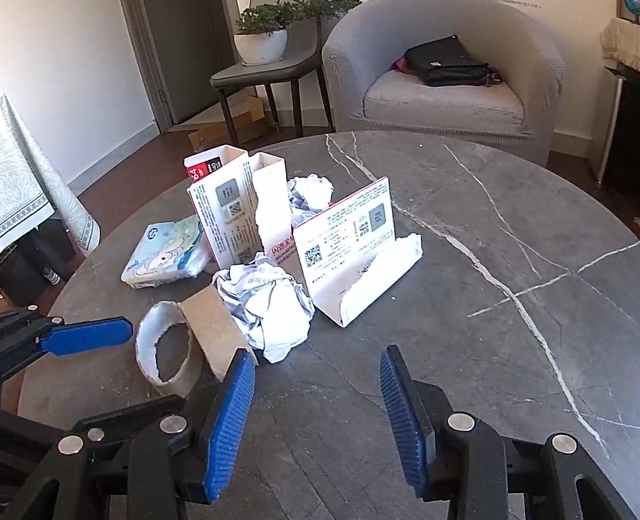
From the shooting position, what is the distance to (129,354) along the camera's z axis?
197 millimetres

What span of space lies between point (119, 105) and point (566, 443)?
2.470 meters

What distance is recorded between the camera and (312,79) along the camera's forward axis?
5.338 ft

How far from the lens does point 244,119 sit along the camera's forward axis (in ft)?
5.817

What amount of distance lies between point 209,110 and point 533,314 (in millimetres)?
2661

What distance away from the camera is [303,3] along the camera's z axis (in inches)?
47.17

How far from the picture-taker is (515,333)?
0.566 feet

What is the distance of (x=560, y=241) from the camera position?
0.218m

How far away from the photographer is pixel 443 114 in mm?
916

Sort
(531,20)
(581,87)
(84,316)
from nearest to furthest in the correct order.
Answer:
(84,316)
(531,20)
(581,87)

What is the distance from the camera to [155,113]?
84.84 inches

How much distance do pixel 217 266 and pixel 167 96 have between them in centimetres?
243.0

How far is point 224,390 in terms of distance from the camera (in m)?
0.093

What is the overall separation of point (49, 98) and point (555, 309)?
224.9cm

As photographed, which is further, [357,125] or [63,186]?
[357,125]

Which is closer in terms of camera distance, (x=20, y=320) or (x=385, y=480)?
(x=385, y=480)

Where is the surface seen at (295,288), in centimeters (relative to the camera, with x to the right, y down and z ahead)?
(-1.3, 1.5, 18.7)

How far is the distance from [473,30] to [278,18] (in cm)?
73.0

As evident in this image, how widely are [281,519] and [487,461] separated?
0.338 feet

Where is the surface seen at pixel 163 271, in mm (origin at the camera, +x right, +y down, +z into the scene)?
(-101, 7, 216)

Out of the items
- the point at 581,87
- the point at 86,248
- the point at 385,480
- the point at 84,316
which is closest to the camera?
the point at 385,480

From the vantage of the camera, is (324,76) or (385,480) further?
(324,76)

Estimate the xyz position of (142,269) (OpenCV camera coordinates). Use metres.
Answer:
(-0.123, 0.007, 0.228)
